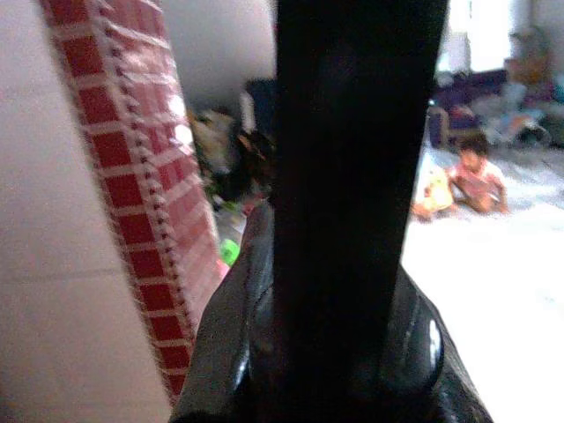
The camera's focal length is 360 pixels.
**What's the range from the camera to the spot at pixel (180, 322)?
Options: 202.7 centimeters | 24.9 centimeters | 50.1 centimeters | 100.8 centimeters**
50.1 centimeters

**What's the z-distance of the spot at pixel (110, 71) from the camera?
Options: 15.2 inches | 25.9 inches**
15.2 inches

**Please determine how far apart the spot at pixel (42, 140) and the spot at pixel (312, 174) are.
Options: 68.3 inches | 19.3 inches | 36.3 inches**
19.3 inches

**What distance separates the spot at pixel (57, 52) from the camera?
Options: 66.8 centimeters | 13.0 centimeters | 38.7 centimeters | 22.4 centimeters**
38.7 centimeters

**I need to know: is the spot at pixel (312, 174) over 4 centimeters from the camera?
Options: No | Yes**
Yes

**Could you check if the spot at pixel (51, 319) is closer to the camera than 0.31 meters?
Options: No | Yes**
No

